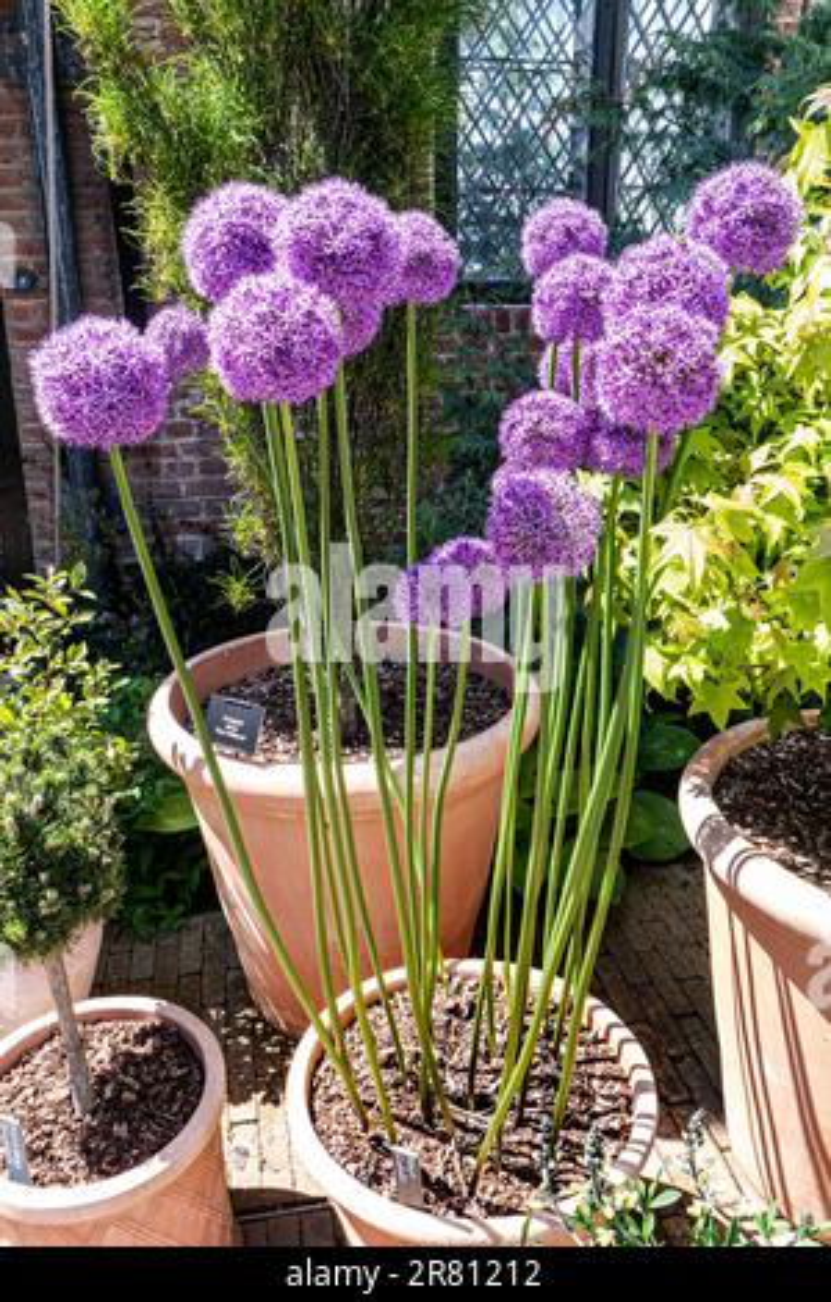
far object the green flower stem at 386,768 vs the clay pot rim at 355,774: The clay pot rim.
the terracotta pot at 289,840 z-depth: 2.2 m.
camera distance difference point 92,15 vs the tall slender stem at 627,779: 0.7 m.
